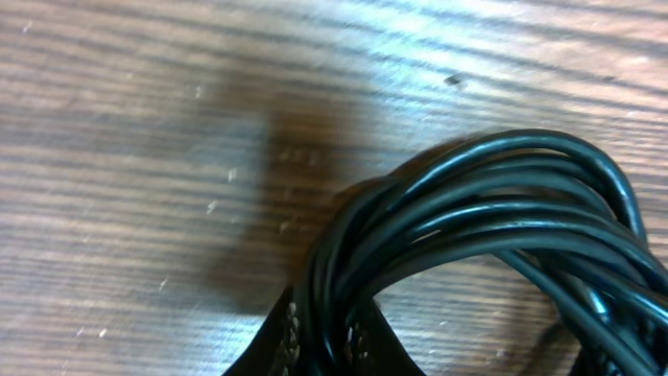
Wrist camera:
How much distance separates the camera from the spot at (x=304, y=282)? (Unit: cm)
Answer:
9.4 centimetres.
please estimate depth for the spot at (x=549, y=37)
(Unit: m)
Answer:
0.087 metres.
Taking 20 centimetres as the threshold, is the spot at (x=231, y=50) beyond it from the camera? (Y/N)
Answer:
N.
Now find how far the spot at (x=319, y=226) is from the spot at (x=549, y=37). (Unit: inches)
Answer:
3.1 inches.
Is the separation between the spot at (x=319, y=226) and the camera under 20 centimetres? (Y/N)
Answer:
Y.
